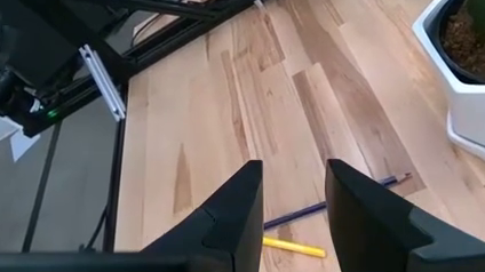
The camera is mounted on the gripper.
[INFO] fingertips to the yellow pencil at (272, 242) (cm; count left and down and forward as positive): [0.0, 21.6, 22.6]
